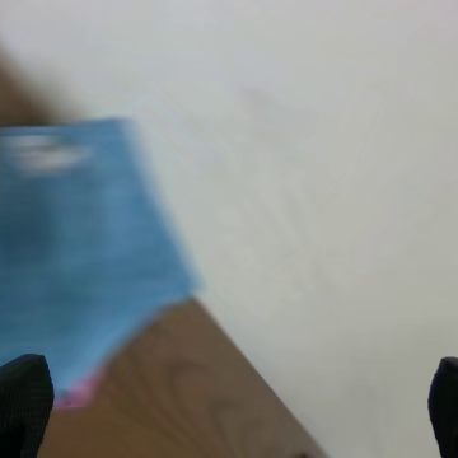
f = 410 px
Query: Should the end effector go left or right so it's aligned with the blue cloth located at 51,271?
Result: left
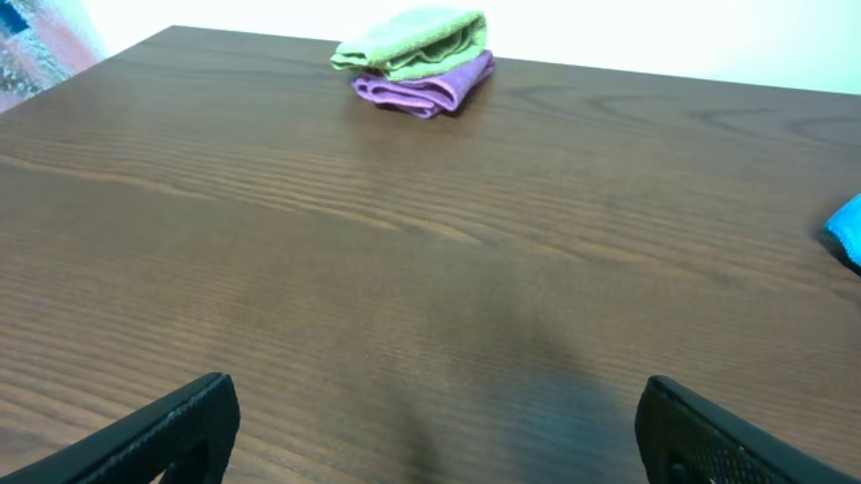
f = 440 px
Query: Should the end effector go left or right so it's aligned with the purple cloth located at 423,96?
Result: left
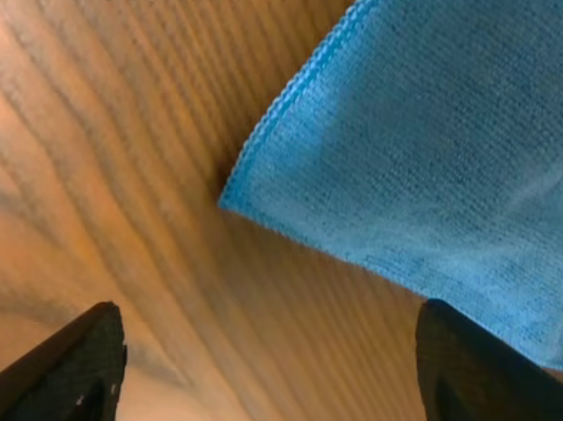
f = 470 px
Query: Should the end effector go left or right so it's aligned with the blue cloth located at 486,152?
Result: right
